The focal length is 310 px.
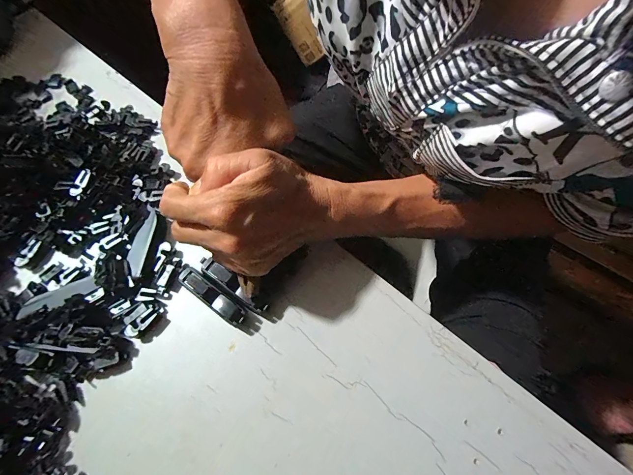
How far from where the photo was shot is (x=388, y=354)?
0.800 ft

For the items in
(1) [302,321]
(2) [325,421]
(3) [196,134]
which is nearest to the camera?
(3) [196,134]

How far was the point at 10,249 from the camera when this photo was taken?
0.902ft

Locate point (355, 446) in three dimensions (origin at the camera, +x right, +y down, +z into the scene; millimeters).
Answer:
(27, 148, 221)

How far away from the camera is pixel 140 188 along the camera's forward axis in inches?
11.86

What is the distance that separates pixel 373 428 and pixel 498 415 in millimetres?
90

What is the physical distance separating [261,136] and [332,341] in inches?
6.43

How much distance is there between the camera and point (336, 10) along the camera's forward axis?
20.4 centimetres

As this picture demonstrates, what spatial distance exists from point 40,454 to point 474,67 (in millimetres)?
376

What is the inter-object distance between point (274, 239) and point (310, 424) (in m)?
0.137

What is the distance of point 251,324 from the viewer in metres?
0.255

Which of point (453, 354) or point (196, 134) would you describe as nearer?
point (196, 134)

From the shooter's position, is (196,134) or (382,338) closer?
(196,134)

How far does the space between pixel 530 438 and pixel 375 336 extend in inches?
4.83

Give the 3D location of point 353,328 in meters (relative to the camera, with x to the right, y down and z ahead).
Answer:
(0.030, 0.073, 0.253)

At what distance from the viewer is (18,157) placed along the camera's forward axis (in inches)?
11.35

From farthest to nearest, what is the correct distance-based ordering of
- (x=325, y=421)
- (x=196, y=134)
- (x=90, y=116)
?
(x=90, y=116)
(x=325, y=421)
(x=196, y=134)

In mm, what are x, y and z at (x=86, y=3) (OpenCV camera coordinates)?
(-348, -355, 473)

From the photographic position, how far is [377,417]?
0.227 metres

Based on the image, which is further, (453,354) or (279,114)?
(453,354)

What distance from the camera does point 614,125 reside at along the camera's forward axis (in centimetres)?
13.3

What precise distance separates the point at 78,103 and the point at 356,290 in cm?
38.0

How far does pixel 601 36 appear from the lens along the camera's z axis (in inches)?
4.96
